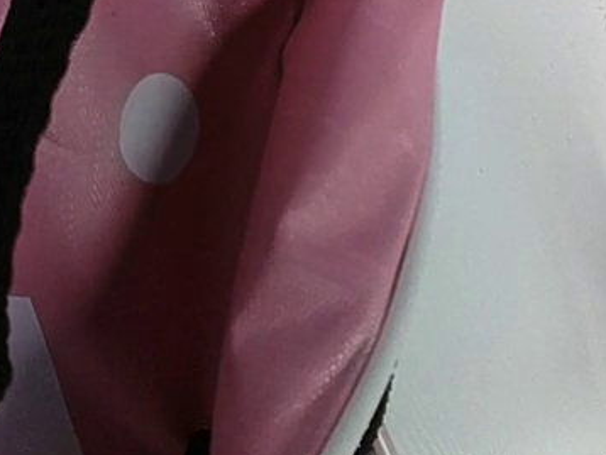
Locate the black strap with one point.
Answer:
(27, 100)

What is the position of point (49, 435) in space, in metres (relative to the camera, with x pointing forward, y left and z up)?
(0.160, 0.076, -0.067)

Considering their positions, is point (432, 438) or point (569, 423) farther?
point (569, 423)

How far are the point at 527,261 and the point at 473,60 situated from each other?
12.0 centimetres

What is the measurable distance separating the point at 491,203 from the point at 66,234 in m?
0.225

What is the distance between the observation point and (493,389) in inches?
11.95

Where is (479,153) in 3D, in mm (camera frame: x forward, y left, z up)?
(300, -96, 38)

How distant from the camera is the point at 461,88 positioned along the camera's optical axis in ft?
0.960

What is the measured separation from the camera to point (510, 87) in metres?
0.323

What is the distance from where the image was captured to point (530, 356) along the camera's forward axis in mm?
327

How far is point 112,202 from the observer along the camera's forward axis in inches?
6.36

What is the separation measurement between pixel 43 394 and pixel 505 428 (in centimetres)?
25.7

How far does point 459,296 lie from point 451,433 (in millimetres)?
71

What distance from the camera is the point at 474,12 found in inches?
12.09

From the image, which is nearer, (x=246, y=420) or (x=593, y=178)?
(x=246, y=420)

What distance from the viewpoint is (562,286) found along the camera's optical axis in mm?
351

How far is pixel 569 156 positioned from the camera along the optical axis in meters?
0.364

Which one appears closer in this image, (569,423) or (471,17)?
(471,17)
